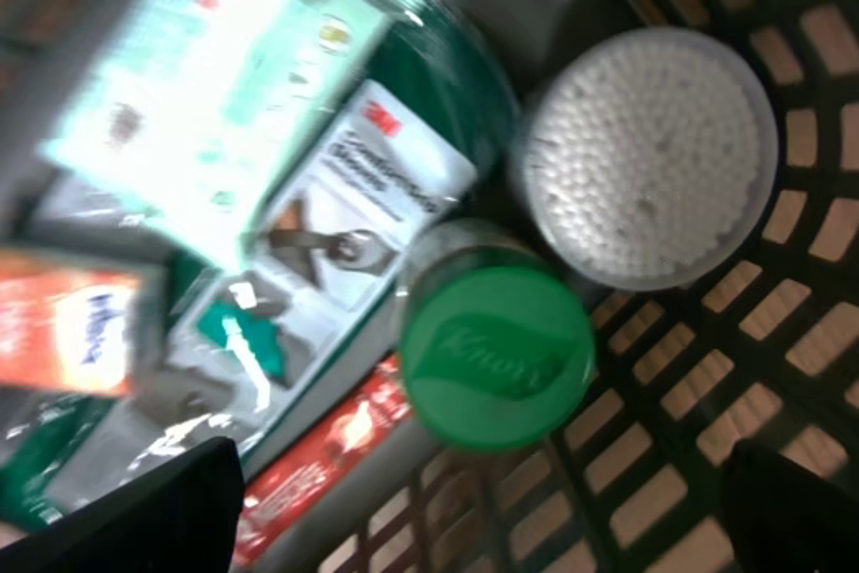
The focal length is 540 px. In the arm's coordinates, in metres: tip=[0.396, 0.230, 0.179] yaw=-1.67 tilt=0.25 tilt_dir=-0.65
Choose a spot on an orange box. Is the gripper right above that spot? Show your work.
Orange box: pixel (50, 316)
Where the gripper would land: (446, 329)
Offset right in the image ~ -0.143 m
Offset up in the image ~ -0.006 m (measured parallel to the ground, though from here the point appears above the landing spot)
Image right, in the arm's axes = (cos(yaw), sin(yaw)) = (cos(-1.67), sin(-1.67)) = (-0.099, -0.995)
Image up, in the arm's axes = (-sin(yaw), cos(yaw)) = (0.995, -0.099)
Move = offset right * image right + offset up * image up = -0.143 * (-0.099, -0.995) + (-0.006) * (0.995, -0.099) = (0.008, 0.143) m
New position = tip + move = (0.396, 0.230) + (0.008, 0.143) = (0.404, 0.373) m
Distance to move = sqrt(0.008**2 + 0.143**2) = 0.143 m
Lined up (within 0.02 m)? 0.143 >= 0.02, so no
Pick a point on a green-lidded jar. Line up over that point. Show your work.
Green-lidded jar: pixel (496, 358)
Where the gripper would land: (446, 329)
Offset right in the image ~ 0.015 m
Offset up in the image ~ -0.010 m
Image right, in the arm's axes = (cos(yaw), sin(yaw)) = (cos(-1.67), sin(-1.67)) = (-0.099, -0.995)
Image up, in the arm's axes = (-sin(yaw), cos(yaw)) = (0.995, -0.099)
Move = offset right * image right + offset up * image up = 0.015 * (-0.099, -0.995) + (-0.010) * (0.995, -0.099) = (-0.011, -0.014) m
New position = tip + move = (0.396, 0.230) + (-0.011, -0.014) = (0.385, 0.216) m
Distance to move = sqrt((-0.011)**2 + (-0.014)**2) = 0.018 m
Lined up to begin with (within 0.02 m)? 0.018 < 0.02, so yes
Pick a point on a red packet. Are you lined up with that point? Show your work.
Red packet: pixel (321, 458)
Where the gripper would land: (446, 329)
Offset right in the image ~ -0.055 m
Offset up in the image ~ -0.092 m
Image right, in the arm's axes = (cos(yaw), sin(yaw)) = (cos(-1.67), sin(-1.67)) = (-0.099, -0.995)
Image up, in the arm's axes = (-sin(yaw), cos(yaw)) = (0.995, -0.099)
Move = offset right * image right + offset up * image up = -0.055 * (-0.099, -0.995) + (-0.092) * (0.995, -0.099) = (-0.086, 0.064) m
New position = tip + move = (0.396, 0.230) + (-0.086, 0.064) = (0.310, 0.294) m
Distance to move = sqrt((-0.086)**2 + 0.064**2) = 0.107 m
Lined up (within 0.02 m)? 0.107 >= 0.02, so no
